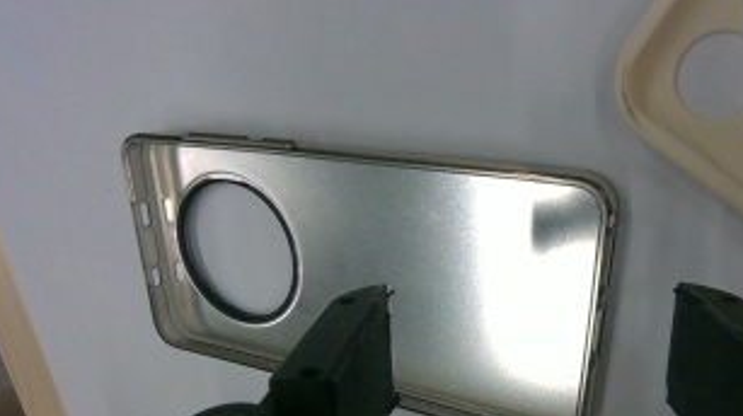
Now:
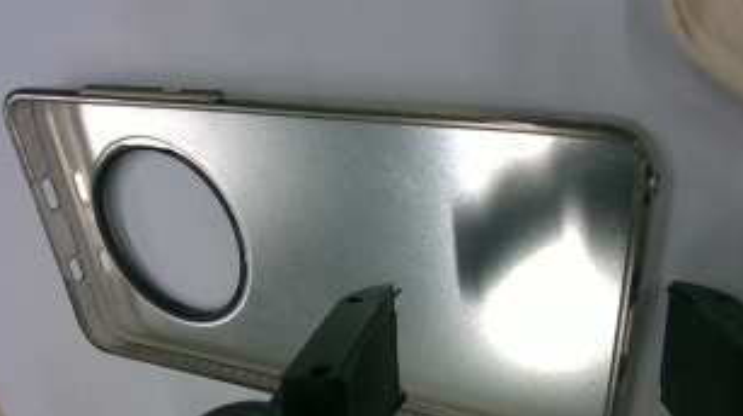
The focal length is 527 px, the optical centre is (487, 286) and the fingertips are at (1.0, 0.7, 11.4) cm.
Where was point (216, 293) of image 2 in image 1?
[269, 299]
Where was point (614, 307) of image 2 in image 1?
[585, 311]
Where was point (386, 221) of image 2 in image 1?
[413, 244]
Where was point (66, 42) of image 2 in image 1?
[175, 99]
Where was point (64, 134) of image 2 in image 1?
[161, 168]
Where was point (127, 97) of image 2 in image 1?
[218, 143]
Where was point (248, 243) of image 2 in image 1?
[300, 258]
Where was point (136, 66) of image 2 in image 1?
[225, 119]
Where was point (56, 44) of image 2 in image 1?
[167, 101]
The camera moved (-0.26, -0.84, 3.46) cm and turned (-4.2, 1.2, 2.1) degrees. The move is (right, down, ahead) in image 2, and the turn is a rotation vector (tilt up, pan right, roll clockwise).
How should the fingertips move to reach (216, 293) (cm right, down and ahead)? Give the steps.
Same point in image 1: (269, 299)
Lens distortion: small
Without the rotation = (269, 299) rotated by (4.2, -1.2, -2.1) degrees = (256, 269)
Parallax in x = 256 - 216 = 40 px
Pixels from centre = 256 - 487 = -231 px
Depth = (focal length * move right - pixels from centre * move ahead) / parallax = (527 * (-0.26) - (-231) * 3.46) / 40 = (-137.02 - (-799.26)) / 40 = 662.24 / 40 = 16.6 cm
Right of the camera = (x - centre x) * depth / focal length = (216 - 487) * 16.6 / 527 = -8.5 cm
Down from the camera = (y - centre y) * depth / focal length = (293 - 286) * 16.6 / 527 = 0.2 cm
From the fingertips = (right, down, depth) - fingertips = (-8.5, 0.2, 16.6) - (1.0, 0.7, 11.4) = (-9.5, -0.5, 5.2) cm
If I closed now, would that point be between the fingertips? no
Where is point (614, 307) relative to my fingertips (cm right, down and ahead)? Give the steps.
Same point in image 1: (585, 311)
Lens distortion: small
Without the rotation = (585, 311) rotated by (4.2, -1.2, -2.1) degrees = (574, 269)
Parallax in x = 574 - 614 = -40 px
Pixels from centre = 574 - 487 = 87 px
Depth = (focal length * move right - pixels from centre * move ahead) / parallax = (527 * (-0.26) - 87 * 3.46) / (-40) = (-137.02 - 301.02) / (-40) = -438.04 / (-40) = 11.0 cm
Right of the camera = (x - centre x) * depth / focal length = (614 - 487) * 11.0 / 527 = 2.7 cm
Down from the camera = (y - centre y) * depth / focal length = (307 - 286) * 11.0 / 527 = 0.4 cm
From the fingertips = (right, down, depth) - fingertips = (2.7, 0.4, 11.0) - (1.0, 0.7, 11.4) = (1.7, -0.3, -0.4) cm
If I closed now, would that point be between the fingertips? yes
